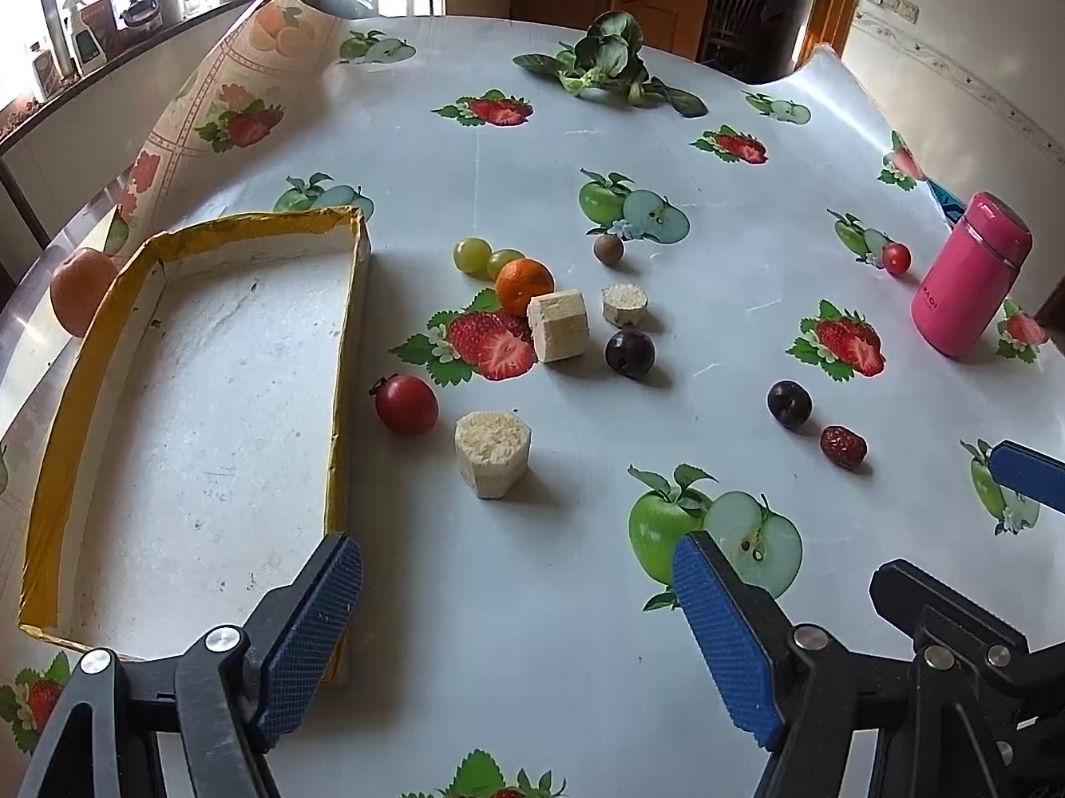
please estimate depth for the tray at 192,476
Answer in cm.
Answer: 23.4 cm
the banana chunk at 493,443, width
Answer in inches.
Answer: 1.2 in
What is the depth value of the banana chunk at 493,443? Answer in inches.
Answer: 8.6 in
